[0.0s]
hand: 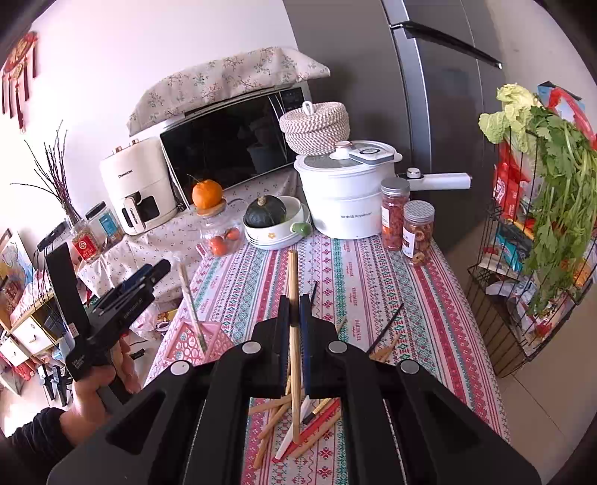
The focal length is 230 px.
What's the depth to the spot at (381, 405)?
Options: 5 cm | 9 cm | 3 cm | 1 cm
5 cm
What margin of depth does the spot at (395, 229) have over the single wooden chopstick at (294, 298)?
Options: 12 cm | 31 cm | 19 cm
31 cm
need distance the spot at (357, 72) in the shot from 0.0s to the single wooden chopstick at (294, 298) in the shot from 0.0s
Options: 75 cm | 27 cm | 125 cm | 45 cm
75 cm
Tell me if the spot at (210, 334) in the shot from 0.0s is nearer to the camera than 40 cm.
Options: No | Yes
Yes
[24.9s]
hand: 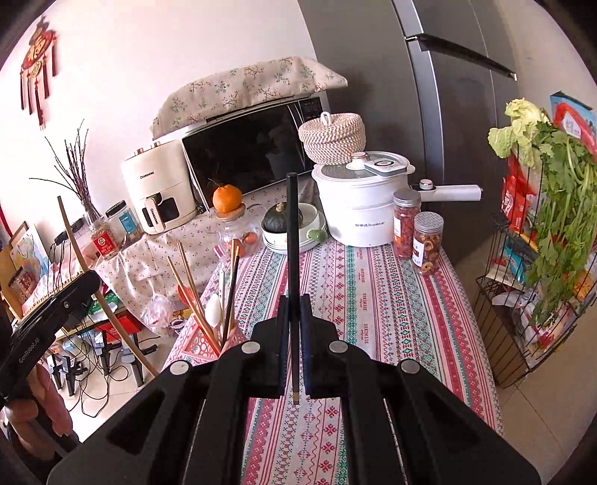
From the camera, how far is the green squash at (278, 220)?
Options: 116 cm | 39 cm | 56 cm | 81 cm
56 cm
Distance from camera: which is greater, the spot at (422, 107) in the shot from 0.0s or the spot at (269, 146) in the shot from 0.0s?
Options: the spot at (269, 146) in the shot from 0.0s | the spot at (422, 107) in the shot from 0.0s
the spot at (269, 146) in the shot from 0.0s
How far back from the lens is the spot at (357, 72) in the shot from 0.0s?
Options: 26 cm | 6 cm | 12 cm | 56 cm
56 cm
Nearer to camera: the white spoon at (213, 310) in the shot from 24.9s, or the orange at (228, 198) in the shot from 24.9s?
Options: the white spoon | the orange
the white spoon
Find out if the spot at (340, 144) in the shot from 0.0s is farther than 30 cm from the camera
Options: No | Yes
Yes
